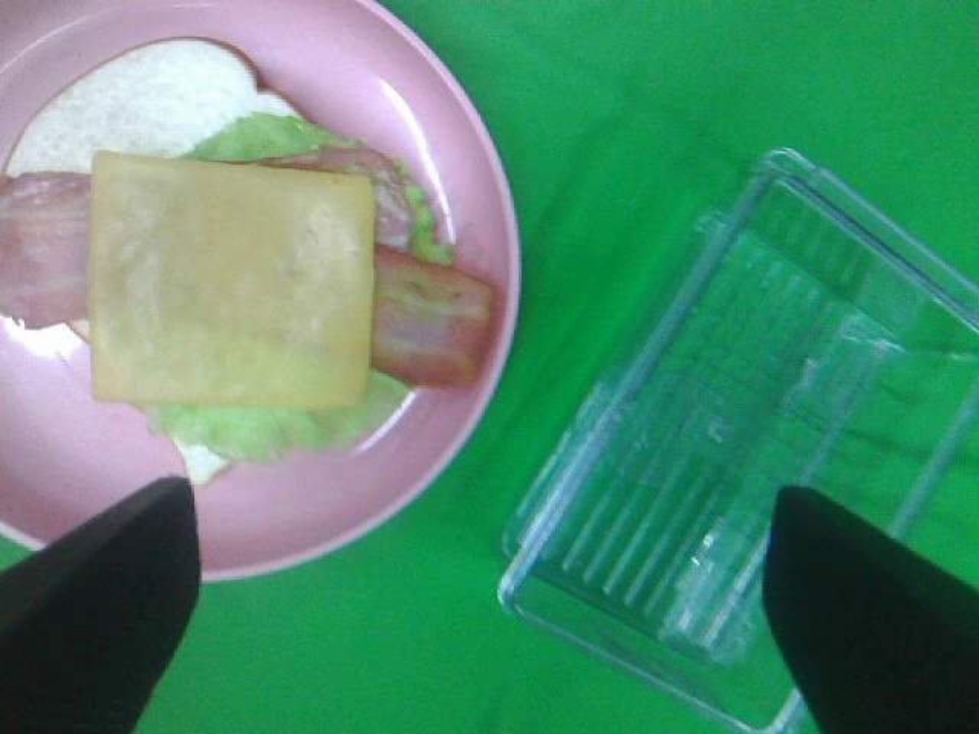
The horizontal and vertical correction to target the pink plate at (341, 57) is 4.7 centimetres to the left and 6.8 centimetres up.
